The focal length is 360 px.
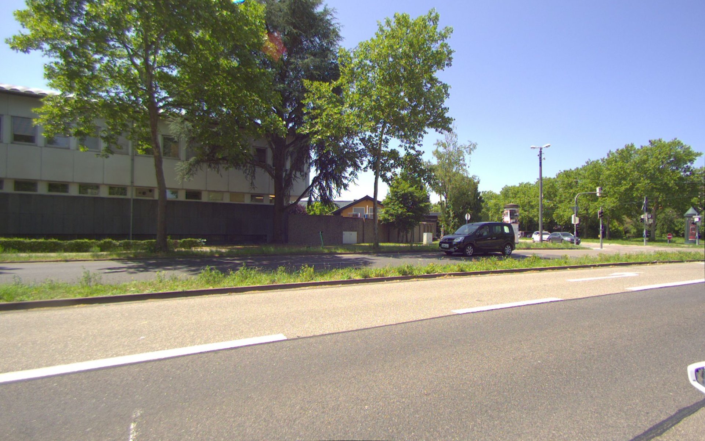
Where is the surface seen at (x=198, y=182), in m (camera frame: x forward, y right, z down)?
(25.31, -10.96, -2.71)

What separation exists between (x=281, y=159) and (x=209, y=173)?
5156 millimetres

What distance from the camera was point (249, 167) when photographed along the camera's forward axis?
88.6 ft

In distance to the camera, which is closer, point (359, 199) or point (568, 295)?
point (568, 295)

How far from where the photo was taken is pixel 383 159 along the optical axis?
70.9 ft

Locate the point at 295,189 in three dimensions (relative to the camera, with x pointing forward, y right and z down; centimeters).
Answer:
(2881, -473, -261)

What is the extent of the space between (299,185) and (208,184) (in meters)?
6.87

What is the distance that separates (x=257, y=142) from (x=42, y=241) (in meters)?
14.2

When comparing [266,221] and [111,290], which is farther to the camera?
[266,221]

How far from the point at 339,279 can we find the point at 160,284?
13.2ft

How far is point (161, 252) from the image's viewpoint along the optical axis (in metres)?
15.1

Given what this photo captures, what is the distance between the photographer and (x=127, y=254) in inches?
568

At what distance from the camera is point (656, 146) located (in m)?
57.4

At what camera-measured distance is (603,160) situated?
64274 millimetres

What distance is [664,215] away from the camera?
249 ft

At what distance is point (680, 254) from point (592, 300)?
15746 mm

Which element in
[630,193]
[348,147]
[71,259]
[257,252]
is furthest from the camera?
[630,193]

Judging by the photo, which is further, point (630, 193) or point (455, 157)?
point (630, 193)

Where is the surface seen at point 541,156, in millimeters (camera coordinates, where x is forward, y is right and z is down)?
(40782, 21064, -7270)

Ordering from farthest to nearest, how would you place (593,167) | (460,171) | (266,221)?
(593,167) → (460,171) → (266,221)

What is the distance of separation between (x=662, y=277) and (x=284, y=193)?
23784 millimetres

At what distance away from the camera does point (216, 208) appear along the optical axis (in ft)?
86.6

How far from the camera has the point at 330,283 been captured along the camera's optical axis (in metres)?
8.95
